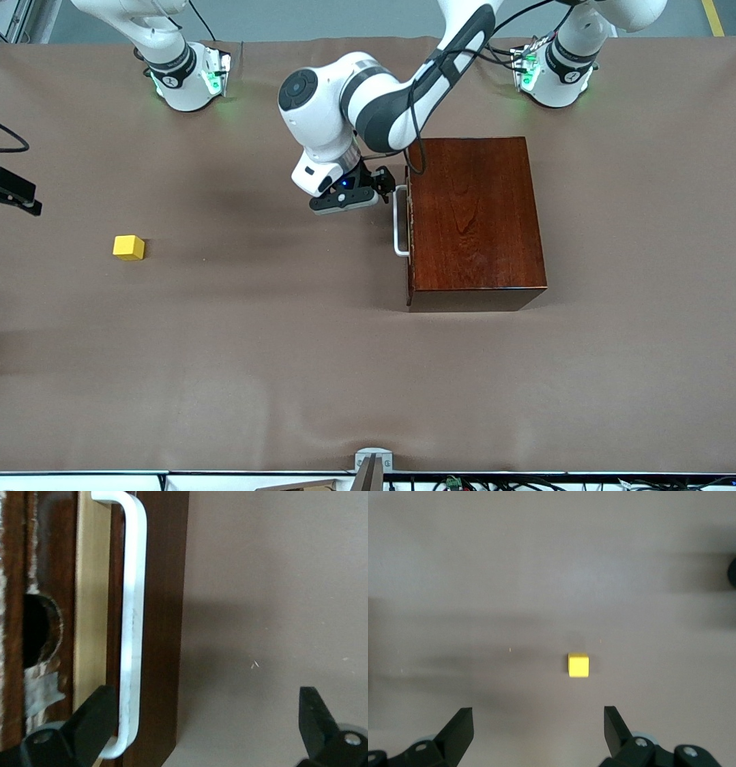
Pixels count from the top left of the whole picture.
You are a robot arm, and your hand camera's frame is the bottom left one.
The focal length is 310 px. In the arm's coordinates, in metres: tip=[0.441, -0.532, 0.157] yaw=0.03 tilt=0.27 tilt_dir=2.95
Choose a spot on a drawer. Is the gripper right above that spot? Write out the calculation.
Drawer: pixel (88, 606)
Going straight down, the gripper lands at: (258, 639)
Gap right in the picture ≈ -0.079 m
Gap up in the picture ≈ 0.049 m
Picture right, in the arm's axes = (cos(yaw), sin(yaw)) = (cos(0.03), sin(0.03)) = (1.000, 0.030)
Picture up, in the arm's axes = (-sin(yaw), cos(yaw)) = (-0.030, 1.000)
Move = gap right × picture right + gap up × picture up = -0.079 × (1.000, 0.030) + 0.049 × (-0.030, 1.000) = (-0.080, 0.047) m
New position = tip + move = (0.441, -0.532) + (-0.080, 0.047) = (0.361, -0.485) m
Length of the move = √((-0.080)² + 0.047²) = 0.093 m
Lined up (within 0.02 m)? 0.093 ≥ 0.02, so no
